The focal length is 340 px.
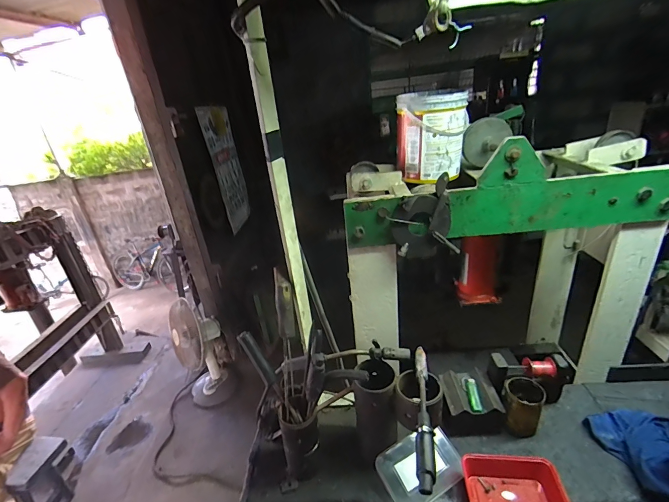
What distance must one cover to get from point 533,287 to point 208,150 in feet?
6.254

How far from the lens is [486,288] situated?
42.72 inches

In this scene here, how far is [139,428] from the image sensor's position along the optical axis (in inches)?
91.53

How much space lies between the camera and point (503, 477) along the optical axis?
71.0 centimetres

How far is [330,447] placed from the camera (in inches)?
32.14

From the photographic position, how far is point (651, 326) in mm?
1182

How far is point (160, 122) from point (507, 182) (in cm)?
161.6

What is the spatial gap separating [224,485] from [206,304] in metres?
1.043

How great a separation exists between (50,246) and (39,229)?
0.127 meters

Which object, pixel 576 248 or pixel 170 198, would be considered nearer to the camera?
pixel 576 248

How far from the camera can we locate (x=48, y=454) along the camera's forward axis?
1668mm

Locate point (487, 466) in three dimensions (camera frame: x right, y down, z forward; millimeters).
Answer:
(319, 450, 715)

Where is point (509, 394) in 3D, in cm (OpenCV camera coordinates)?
(39.5, 32.5, 78.0)

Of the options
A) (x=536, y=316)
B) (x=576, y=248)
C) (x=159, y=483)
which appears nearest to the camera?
(x=576, y=248)

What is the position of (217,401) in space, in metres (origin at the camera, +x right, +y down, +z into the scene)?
(-0.744, 0.951, 2.109)

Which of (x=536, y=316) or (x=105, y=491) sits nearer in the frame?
(x=536, y=316)

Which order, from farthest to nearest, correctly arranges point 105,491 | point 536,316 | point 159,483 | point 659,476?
point 105,491, point 159,483, point 536,316, point 659,476

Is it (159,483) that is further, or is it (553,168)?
(159,483)

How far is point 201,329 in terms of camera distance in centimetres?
196.5

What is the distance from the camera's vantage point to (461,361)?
122.1 cm

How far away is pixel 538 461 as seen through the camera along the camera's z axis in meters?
0.691

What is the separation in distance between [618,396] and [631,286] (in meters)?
0.288

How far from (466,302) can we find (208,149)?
1768mm
